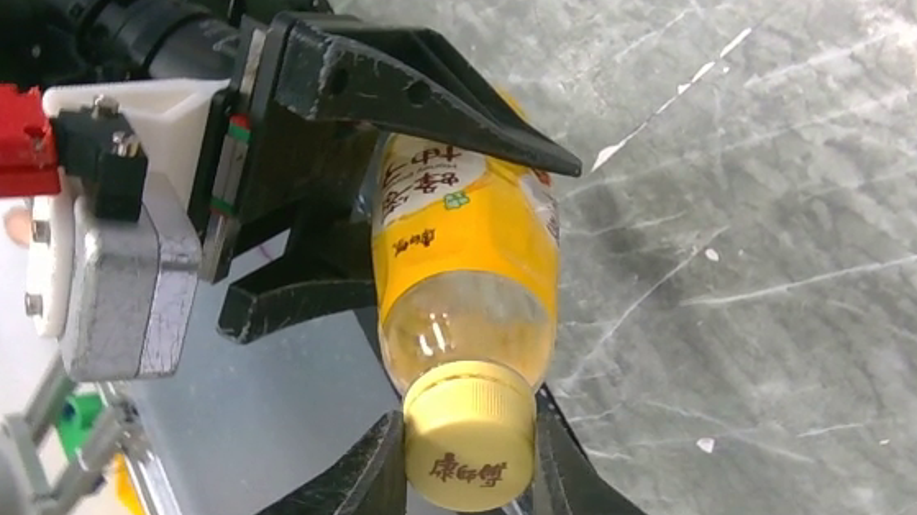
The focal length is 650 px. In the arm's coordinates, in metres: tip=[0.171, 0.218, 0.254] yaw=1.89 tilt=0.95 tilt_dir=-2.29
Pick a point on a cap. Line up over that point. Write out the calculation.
Cap: pixel (469, 410)
Going straight down, the gripper lands at: (751, 341)
Gap right in the picture: about 0.011 m (measured parallel to the ground, though from here the point appears left of the landing spot)
Gap up in the picture: about 0.007 m (measured parallel to the ground, though from here the point appears below the landing spot)
Picture right, in the arm's axes = (cos(yaw), sin(yaw)) = (cos(1.89), sin(1.89)) = (-0.314, 0.949)
Picture up, in the arm's axes = (-sin(yaw), cos(yaw)) = (-0.949, -0.314)
Move = gap right * picture right + gap up * picture up = 0.011 * (-0.314, 0.949) + 0.007 * (-0.949, -0.314) = (-0.010, 0.008) m
New position = tip + move = (0.171, 0.218) + (-0.010, 0.008) = (0.161, 0.226) m
Distance to move = sqrt((-0.010)^2 + 0.008^2) = 0.013 m
Lined up to begin with (within 0.02 m)? 0.013 < 0.02, so yes
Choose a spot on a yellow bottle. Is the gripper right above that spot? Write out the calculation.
Yellow bottle: pixel (466, 222)
Going straight down, the gripper lands at: (751, 341)
Gap right in the picture: about -0.028 m
Gap up in the picture: about 0.050 m
Picture right, in the arm's axes = (cos(yaw), sin(yaw)) = (cos(1.89), sin(1.89)) = (-0.314, 0.949)
Picture up, in the arm's axes = (-sin(yaw), cos(yaw)) = (-0.949, -0.314)
Move = gap right * picture right + gap up * picture up = -0.028 * (-0.314, 0.949) + 0.050 * (-0.949, -0.314) = (-0.039, -0.042) m
New position = tip + move = (0.171, 0.218) + (-0.039, -0.042) = (0.132, 0.176) m
Distance to move = sqrt((-0.039)^2 + (-0.042)^2) = 0.057 m
Lined up (within 0.02 m)? 0.057 >= 0.02, so no
